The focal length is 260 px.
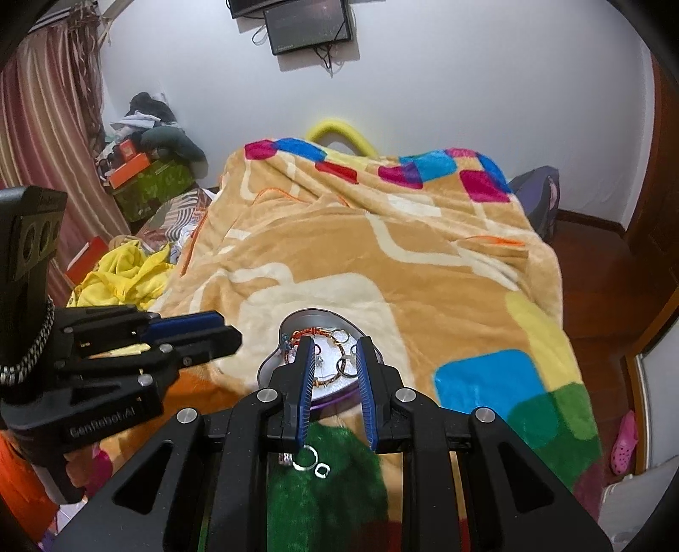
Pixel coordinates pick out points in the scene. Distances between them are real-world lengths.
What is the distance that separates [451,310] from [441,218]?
289 mm

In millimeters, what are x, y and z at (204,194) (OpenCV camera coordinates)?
(-516, -355, 947)

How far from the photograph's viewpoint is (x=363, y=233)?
335 millimetres

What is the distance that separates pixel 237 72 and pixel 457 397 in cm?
162.4

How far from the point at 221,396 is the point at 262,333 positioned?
0.081m

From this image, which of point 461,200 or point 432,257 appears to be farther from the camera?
point 461,200

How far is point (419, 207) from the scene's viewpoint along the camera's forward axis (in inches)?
20.58

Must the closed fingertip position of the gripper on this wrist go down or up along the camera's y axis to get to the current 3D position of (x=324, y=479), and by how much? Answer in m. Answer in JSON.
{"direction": "down", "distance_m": 0.109}

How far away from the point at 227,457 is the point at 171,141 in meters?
1.770

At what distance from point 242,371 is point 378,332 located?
13.8 cm

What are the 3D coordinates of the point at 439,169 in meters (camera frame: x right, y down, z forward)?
(0.268, -0.274, 0.566)

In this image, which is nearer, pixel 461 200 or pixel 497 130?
pixel 461 200

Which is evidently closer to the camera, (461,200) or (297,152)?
(461,200)

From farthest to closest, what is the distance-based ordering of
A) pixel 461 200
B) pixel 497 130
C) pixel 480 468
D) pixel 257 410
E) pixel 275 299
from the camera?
pixel 497 130
pixel 461 200
pixel 275 299
pixel 257 410
pixel 480 468

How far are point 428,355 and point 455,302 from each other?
71 millimetres

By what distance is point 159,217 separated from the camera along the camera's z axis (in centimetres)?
101.5

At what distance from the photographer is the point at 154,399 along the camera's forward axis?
7.9cm

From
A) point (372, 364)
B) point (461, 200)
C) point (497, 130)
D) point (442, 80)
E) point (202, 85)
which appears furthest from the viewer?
point (202, 85)

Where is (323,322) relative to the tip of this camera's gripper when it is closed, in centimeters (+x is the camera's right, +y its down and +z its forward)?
(-0.8, 0.2, 11.6)

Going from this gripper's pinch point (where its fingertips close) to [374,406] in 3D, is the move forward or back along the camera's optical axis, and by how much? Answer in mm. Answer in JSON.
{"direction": "back", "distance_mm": 55}

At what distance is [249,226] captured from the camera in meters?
0.488

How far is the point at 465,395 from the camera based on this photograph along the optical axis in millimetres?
181

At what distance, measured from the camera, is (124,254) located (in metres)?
0.558

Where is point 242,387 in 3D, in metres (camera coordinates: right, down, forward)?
(-0.082, 0.100, 0.221)

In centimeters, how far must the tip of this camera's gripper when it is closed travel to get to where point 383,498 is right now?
11.8

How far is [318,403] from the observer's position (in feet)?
0.584

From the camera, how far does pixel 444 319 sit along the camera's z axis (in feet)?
0.784
